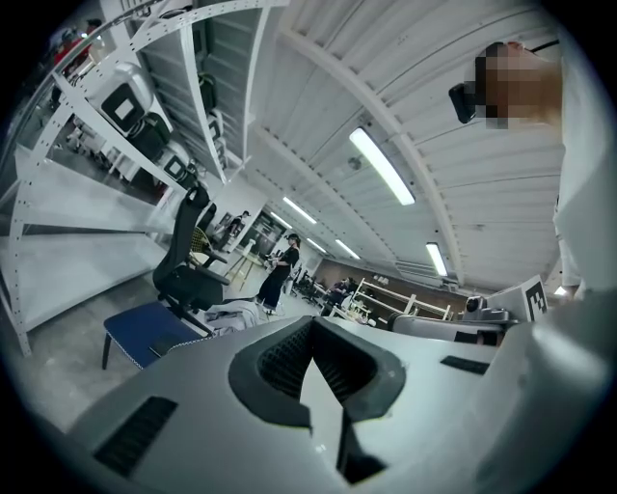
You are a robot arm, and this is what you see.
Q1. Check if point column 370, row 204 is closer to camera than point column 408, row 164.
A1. no

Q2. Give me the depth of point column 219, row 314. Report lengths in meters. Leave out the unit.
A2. 0.38

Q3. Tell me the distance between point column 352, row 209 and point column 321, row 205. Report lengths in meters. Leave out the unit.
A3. 0.98

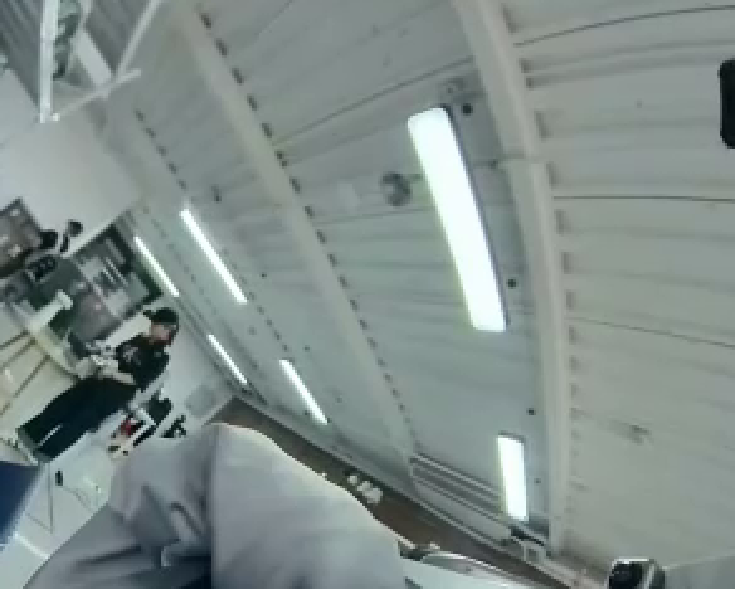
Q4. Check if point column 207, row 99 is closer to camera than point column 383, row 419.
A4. yes

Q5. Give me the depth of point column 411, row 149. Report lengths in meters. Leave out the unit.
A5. 2.24

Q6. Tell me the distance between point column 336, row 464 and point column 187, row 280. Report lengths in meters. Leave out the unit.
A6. 3.14

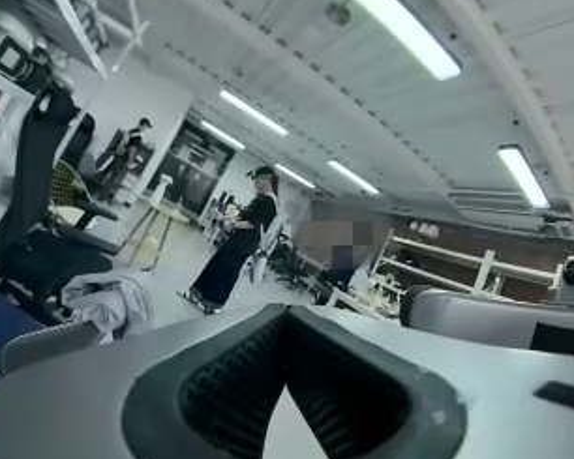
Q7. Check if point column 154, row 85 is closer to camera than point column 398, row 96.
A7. no

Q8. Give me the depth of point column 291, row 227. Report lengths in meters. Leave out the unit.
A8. 5.33

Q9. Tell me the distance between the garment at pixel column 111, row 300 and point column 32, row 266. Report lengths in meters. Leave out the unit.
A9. 0.86

